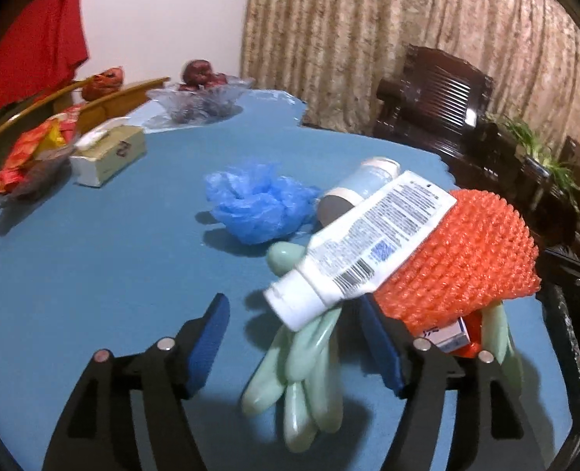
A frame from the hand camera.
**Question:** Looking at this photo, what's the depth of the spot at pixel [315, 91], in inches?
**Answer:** 74.8 inches.

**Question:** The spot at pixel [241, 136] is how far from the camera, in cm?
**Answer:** 39.6 centimetres.

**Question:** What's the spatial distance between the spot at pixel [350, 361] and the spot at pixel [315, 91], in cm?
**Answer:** 226.0 centimetres.

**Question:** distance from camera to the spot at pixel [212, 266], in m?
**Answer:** 0.190 metres.

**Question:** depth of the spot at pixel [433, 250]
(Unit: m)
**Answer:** 0.116 metres.

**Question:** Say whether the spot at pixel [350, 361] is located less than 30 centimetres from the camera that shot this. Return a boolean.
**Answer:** True

